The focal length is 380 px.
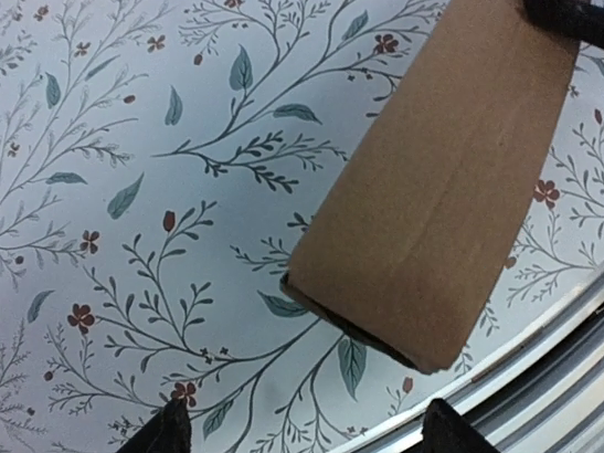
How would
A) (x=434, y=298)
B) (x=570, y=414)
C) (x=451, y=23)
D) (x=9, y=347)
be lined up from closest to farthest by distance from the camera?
(x=434, y=298), (x=451, y=23), (x=570, y=414), (x=9, y=347)

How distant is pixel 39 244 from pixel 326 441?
0.690 feet

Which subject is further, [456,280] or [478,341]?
[478,341]

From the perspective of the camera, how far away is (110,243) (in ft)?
0.653

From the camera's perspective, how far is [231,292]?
19.2cm

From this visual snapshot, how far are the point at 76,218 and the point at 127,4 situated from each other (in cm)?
15.7

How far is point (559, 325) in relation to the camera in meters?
0.186

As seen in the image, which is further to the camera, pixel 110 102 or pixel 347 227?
pixel 110 102

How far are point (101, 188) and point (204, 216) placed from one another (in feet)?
0.232

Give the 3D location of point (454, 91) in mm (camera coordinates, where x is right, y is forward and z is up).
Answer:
(45, 101, 40)

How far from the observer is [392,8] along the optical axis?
0.209 m

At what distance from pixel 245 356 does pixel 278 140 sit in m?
0.116

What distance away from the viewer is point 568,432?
0.170 m

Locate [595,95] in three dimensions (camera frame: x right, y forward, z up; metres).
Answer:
(0.204, 0.196, 0.091)

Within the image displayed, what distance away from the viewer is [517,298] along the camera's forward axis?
18.4cm

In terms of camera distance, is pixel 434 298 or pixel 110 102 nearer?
pixel 434 298

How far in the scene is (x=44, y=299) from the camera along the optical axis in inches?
7.76

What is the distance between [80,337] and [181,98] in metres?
0.156

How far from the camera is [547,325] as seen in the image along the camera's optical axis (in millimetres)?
185

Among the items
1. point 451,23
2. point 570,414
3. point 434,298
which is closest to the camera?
point 434,298

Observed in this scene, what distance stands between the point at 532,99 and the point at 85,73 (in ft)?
0.848

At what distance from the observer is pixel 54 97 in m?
0.215

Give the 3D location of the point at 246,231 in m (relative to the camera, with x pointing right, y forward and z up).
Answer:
(-0.029, 0.196, -0.003)
